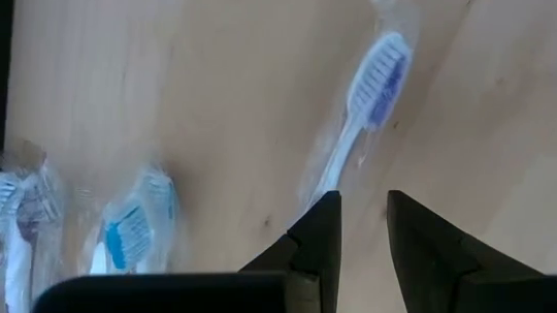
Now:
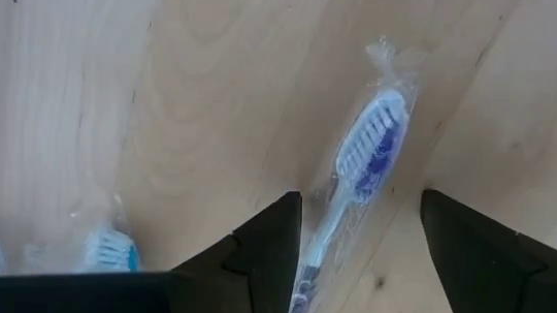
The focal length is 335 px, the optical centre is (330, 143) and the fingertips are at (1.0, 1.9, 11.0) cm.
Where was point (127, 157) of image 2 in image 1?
[165, 103]
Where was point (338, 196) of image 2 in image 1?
[351, 125]
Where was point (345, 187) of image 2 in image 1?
[357, 116]
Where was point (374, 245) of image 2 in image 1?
[383, 171]
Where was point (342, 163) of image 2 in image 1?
[355, 96]
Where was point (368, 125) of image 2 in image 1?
[377, 62]
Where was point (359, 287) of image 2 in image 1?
[368, 216]
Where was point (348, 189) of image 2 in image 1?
[361, 117]
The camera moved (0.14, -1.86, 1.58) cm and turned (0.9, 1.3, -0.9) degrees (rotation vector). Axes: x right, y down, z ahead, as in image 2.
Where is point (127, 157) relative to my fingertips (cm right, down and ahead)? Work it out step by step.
Match in image 1: (165, 103)
Lens distortion: small
Without the rotation = (165, 103) rotated by (-0.9, -1.3, 0.9) degrees = (156, 105)
Disparity in y = 105 - 157 = -52 px
Pixels from centre = 105 - 143 = -38 px
Depth = (focal length · move down - pixels from centre · move ahead) / disparity = (335 · (-1.86) - (-38) · 1.58) / (-52) = (-623.1 - (-60.04)) / (-52) = -563.06 / (-52) = 10.8 cm
Right of the camera = (x - centre x) · depth / focal length = (127 - 330) · 10.8 / 335 = -6.5 cm
Down from the camera = (y - centre y) · depth / focal length = (157 - 143) · 10.8 / 335 = 0.5 cm
Offset = (right, down, depth) - fingertips = (-6.5, 0.5, 10.8) - (1.0, 1.9, 11.0) = (-7.5, -1.4, -0.2) cm
Between the fingers? no
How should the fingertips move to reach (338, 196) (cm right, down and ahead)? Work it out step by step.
Match in image 1: (351, 125)
Lens distortion: small
Without the rotation = (351, 125) rotated by (-0.9, -1.3, 0.9) degrees = (344, 131)
Disparity in y = 131 - 196 = -65 px
Pixels from centre = 131 - 143 = -12 px
Depth = (focal length · move down - pixels from centre · move ahead) / disparity = (335 · (-1.86) - (-12) · 1.58) / (-65) = (-623.1 - (-18.96)) / (-65) = -604.14 / (-65) = 9.3 cm
Right of the camera = (x - centre x) · depth / focal length = (338 - 330) · 9.3 / 335 = 0.2 cm
Down from the camera = (y - centre y) · depth / focal length = (196 - 143) · 9.3 / 335 = 1.5 cm
Offset = (right, down, depth) - fingertips = (0.2, 1.5, 9.3) - (1.0, 1.9, 11.0) = (-0.8, -0.4, -1.7) cm
Between the fingers? yes
